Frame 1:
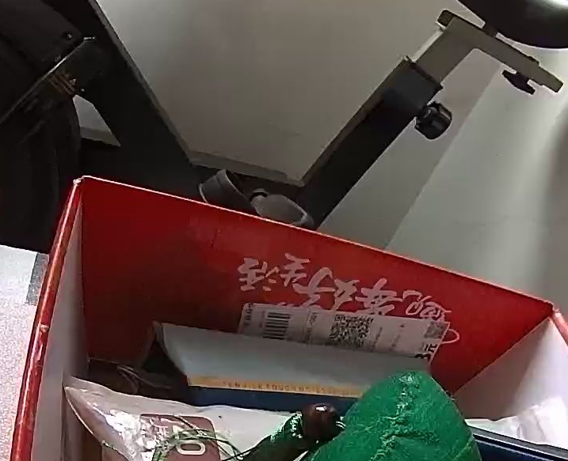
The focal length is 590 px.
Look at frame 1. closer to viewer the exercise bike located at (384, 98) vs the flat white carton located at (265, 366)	the flat white carton
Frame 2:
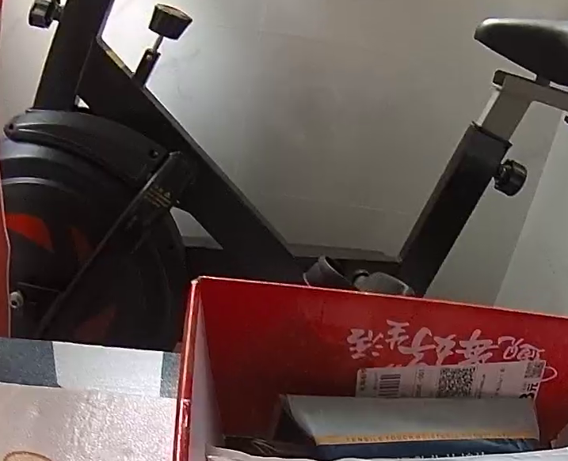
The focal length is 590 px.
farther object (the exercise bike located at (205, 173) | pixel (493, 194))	pixel (493, 194)
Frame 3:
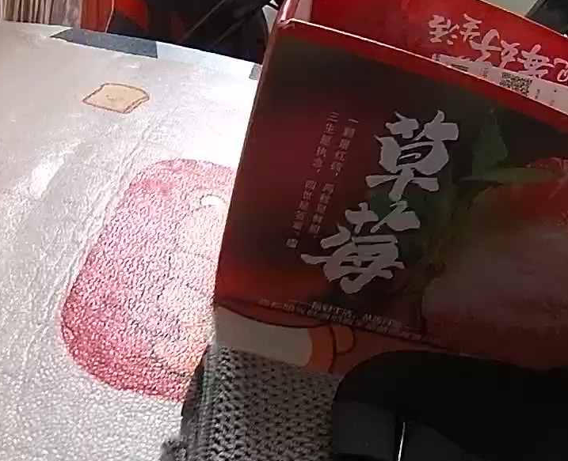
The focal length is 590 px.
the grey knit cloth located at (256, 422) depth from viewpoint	18 cm
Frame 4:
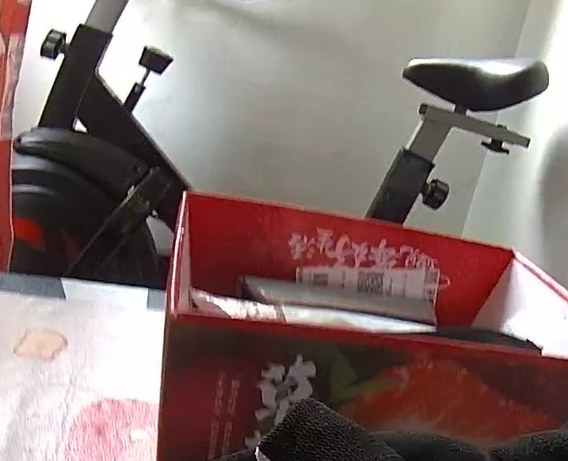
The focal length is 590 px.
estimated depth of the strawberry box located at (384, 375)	29 cm
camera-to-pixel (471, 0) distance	119 cm
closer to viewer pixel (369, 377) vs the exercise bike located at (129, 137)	pixel (369, 377)
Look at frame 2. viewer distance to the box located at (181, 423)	22 cm
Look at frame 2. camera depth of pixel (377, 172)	111 cm
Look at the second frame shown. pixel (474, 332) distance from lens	35 cm
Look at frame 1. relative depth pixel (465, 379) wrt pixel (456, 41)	-36 cm
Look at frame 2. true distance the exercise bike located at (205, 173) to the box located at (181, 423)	63 cm
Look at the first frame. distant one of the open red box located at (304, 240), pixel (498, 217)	pixel (498, 217)
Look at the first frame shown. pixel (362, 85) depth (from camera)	106 cm
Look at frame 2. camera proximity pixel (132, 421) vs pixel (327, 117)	pixel (132, 421)
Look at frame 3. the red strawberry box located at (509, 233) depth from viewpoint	23 cm
